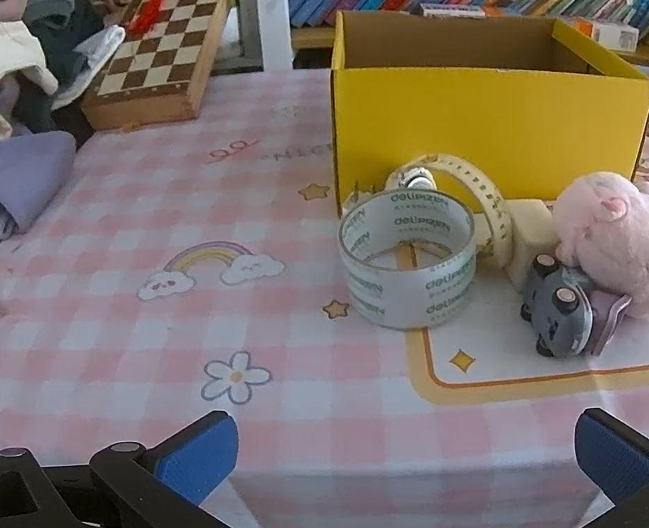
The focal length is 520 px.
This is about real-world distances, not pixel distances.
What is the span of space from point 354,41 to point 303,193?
0.628ft

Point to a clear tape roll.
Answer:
[406, 257]

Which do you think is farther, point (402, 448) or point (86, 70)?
point (86, 70)

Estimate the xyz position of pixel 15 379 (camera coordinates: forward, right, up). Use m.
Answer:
(0.292, -0.205, -0.071)

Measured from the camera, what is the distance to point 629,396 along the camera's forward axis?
242mm

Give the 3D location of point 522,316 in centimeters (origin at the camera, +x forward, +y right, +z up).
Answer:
(29.8, 11.9, -3.2)

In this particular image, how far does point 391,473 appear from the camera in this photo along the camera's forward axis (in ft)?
0.756

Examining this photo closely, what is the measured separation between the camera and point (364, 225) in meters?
0.334

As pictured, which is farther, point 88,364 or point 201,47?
point 201,47

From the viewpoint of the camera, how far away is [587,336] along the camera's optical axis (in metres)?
0.250

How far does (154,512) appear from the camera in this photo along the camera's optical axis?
7.4 centimetres

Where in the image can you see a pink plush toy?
(632,242)

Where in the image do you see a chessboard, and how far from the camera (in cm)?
(162,45), 58.8 cm

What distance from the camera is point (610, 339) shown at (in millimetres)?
275

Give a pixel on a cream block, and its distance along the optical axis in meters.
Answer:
(529, 237), 0.295 meters

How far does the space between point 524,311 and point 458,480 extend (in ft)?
0.379

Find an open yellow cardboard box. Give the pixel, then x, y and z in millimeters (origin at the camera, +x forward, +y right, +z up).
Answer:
(490, 121), at (337, 111, 99)

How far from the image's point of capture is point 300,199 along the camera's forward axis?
16.62 inches

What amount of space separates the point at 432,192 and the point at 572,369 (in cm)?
13.8

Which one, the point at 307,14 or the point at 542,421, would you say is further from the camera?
the point at 307,14

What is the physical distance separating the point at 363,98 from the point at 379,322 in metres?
0.147

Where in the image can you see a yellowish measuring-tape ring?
(474, 188)

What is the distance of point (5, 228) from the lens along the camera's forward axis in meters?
0.420
